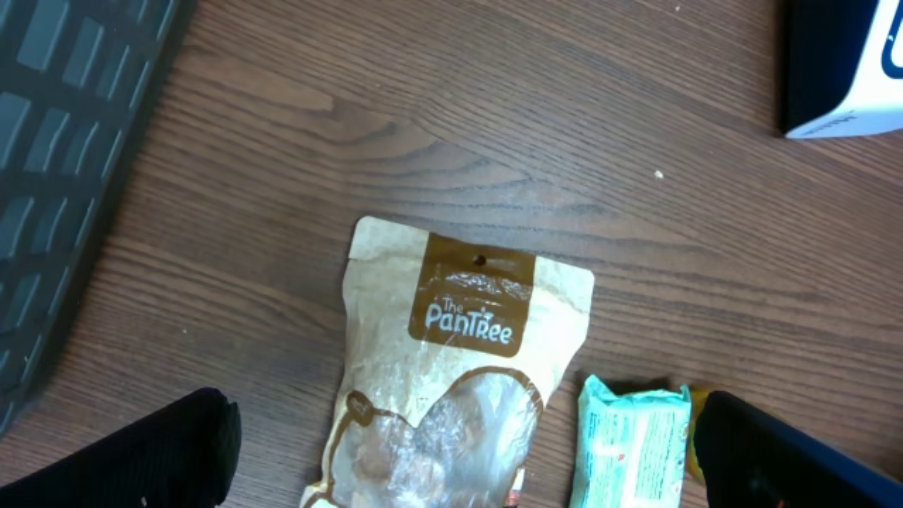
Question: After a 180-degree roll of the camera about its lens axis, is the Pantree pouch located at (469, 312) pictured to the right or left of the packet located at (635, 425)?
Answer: Right

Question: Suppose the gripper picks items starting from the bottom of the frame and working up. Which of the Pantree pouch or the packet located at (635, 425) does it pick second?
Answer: The Pantree pouch

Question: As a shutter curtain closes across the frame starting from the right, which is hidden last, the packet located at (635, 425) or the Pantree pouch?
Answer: The Pantree pouch

